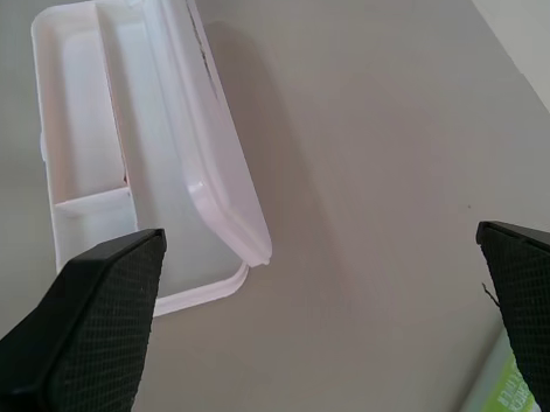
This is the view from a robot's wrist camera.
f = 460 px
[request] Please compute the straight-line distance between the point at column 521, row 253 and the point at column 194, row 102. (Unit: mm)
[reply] 101 mm.
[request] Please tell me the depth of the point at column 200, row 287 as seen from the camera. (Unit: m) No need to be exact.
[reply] 0.20 m.
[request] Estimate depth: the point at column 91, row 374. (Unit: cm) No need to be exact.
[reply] 7 cm.
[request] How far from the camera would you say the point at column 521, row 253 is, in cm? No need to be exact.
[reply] 9 cm.
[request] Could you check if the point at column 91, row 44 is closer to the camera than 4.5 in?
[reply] Nope.
